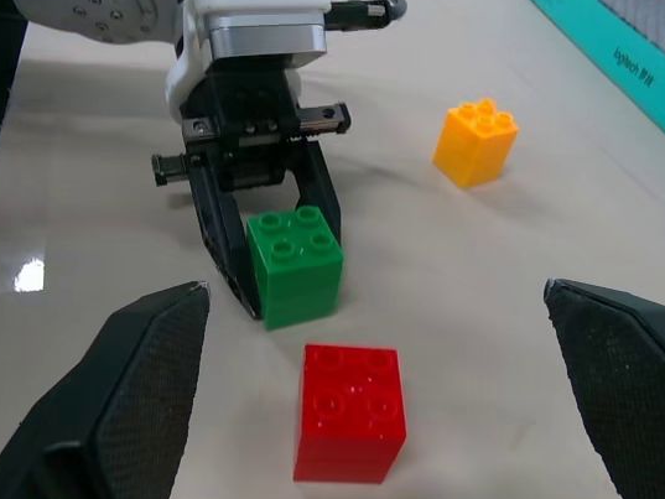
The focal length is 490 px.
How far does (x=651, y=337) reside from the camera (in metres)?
0.071

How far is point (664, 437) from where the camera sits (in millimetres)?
67

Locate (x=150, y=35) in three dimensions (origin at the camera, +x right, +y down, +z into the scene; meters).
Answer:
(-0.089, -0.105, 0.237)

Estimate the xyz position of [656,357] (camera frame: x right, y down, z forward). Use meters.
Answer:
(0.046, 0.015, 0.068)

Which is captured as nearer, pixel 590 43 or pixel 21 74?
pixel 21 74

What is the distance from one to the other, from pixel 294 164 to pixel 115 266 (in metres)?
0.093

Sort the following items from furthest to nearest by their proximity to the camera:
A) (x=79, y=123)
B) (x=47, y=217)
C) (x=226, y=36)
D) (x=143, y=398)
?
(x=79, y=123), (x=47, y=217), (x=226, y=36), (x=143, y=398)

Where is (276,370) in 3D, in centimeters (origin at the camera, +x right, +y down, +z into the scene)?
(-2.1, 4.7, 18.9)

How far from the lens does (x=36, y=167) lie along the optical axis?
0.253 metres

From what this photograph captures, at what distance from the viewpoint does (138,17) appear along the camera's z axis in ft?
0.756

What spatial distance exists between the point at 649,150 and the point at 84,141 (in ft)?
1.244

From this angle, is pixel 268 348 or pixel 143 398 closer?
pixel 143 398

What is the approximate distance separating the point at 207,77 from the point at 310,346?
0.398 ft

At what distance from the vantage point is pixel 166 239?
22.7cm

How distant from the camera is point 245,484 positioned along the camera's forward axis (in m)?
0.159

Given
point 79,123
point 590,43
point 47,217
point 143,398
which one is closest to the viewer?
point 143,398

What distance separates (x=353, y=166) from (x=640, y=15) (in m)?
0.328

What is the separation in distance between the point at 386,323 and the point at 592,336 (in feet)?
0.427

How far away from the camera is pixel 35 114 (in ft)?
0.931

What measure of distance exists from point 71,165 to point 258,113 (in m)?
0.121

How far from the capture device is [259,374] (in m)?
0.187

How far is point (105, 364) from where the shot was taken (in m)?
0.066

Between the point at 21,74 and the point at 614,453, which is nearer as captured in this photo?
the point at 614,453
